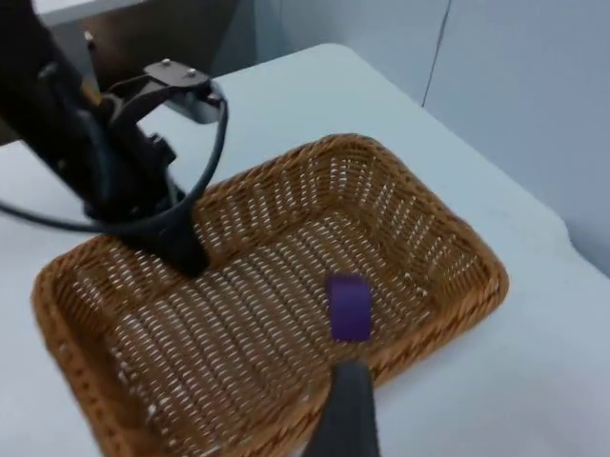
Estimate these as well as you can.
Say the depth of pixel column 249, row 44.
=> Around 1337 mm.
Which is closer to the camera if you compare pixel column 193, row 20 and pixel column 525, row 233?
=> Pixel column 525, row 233 is closer.
Which one is more in the foreground, pixel column 274, row 398 or pixel column 386, row 187?
=> Pixel column 274, row 398 is closer.
